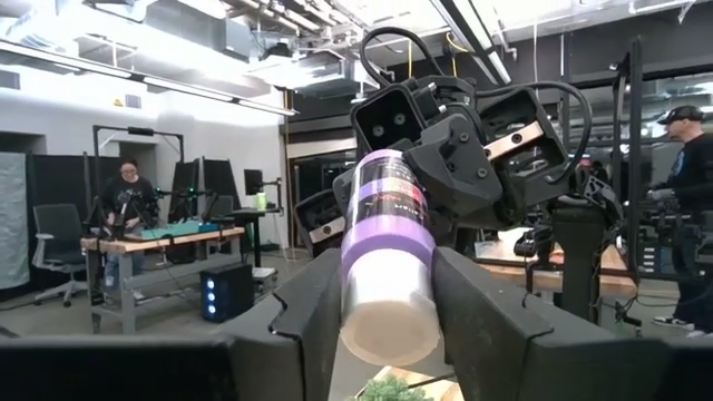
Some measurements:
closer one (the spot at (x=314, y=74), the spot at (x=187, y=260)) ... the spot at (x=187, y=260)
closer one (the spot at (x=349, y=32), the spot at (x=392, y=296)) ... the spot at (x=392, y=296)
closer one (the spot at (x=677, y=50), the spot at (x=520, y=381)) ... the spot at (x=520, y=381)
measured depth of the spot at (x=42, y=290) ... 4.25 m
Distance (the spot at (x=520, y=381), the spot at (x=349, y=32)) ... 4.16 m
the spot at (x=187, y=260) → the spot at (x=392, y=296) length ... 4.09 m
